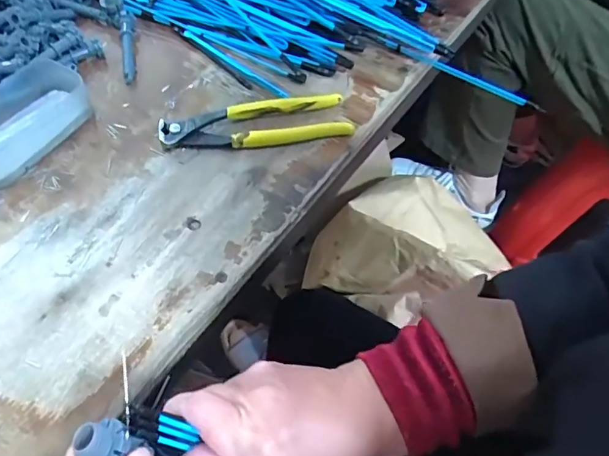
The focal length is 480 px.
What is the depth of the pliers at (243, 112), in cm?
41.5
